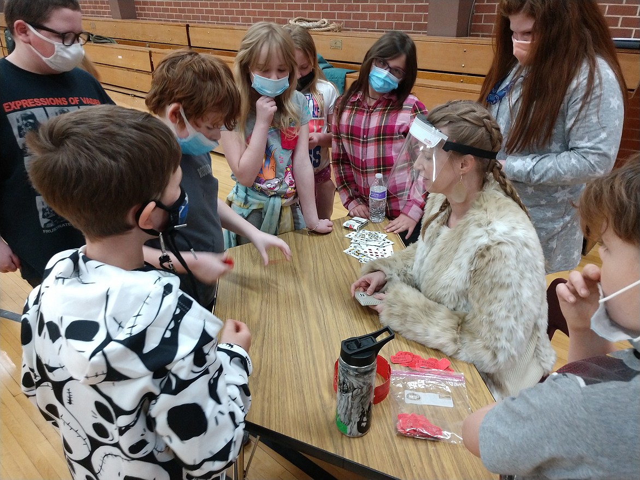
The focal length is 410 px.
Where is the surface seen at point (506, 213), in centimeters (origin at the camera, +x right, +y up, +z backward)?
(59, 8, -130)

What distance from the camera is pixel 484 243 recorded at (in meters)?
1.25

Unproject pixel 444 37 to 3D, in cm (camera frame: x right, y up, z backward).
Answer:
(118, 191, -388)

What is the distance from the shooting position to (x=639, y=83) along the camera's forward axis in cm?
292

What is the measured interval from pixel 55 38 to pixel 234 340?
55.0 inches

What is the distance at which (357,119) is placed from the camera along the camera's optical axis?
2.25 metres

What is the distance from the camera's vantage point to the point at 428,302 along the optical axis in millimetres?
1328

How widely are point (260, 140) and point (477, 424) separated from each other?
4.76ft

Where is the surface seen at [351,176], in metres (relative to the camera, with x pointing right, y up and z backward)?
(0.18, 0.37, -2.42)

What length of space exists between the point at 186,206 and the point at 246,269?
0.76 m

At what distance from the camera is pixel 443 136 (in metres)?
1.40

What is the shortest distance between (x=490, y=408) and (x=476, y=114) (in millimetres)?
976

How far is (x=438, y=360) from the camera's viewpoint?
4.02 ft

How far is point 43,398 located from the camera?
88 cm

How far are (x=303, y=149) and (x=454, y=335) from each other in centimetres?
126

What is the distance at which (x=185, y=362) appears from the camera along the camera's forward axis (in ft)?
2.39

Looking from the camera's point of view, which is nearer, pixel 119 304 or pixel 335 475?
pixel 119 304

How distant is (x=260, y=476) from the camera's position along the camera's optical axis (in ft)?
5.82

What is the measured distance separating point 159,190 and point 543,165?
1564 millimetres

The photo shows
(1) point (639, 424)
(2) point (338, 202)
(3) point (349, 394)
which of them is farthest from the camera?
(2) point (338, 202)

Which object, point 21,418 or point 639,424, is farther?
point 21,418

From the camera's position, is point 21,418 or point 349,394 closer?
point 349,394

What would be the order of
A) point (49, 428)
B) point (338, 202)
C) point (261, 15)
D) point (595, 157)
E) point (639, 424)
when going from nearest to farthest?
point (639, 424) → point (595, 157) → point (49, 428) → point (338, 202) → point (261, 15)
